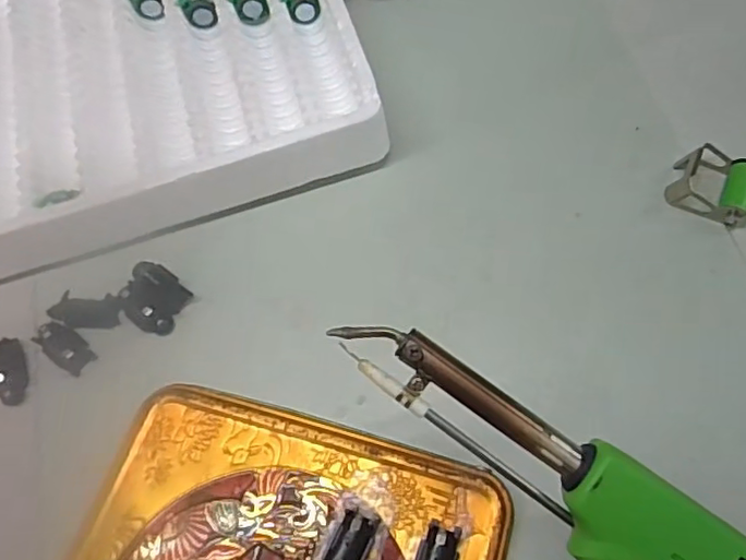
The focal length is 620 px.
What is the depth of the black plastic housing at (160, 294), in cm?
34.8
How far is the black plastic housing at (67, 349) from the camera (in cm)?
33.6
